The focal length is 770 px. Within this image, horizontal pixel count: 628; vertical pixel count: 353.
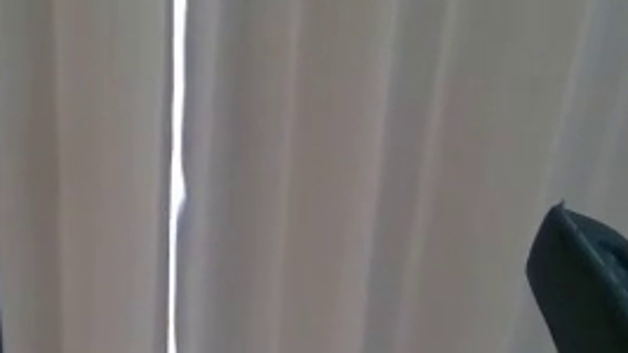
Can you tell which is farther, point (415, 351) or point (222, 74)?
point (415, 351)

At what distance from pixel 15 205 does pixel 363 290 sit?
40.3 centimetres

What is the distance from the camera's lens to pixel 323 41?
789mm

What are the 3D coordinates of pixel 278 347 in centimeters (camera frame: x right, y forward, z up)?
(-4.4, 90.9, -20.5)

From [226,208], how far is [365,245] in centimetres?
16.3

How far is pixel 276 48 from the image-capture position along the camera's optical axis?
0.782 m

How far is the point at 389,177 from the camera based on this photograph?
84.9cm

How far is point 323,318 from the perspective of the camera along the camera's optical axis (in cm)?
90.5

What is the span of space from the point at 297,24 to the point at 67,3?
22.3cm

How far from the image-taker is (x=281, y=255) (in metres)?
0.867

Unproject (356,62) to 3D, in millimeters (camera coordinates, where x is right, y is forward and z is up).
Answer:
(37, 801, 112)

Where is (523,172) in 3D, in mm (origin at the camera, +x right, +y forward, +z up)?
(218, 869, 1)

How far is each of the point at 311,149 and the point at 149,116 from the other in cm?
17.4

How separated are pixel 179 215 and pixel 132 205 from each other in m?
0.053

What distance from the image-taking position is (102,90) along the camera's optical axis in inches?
30.30

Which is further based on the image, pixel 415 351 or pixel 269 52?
pixel 415 351

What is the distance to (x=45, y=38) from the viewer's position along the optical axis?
2.395 ft

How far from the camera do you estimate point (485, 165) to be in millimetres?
862

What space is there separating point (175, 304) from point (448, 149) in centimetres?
34.5

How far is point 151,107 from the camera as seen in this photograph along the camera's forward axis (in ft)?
2.573
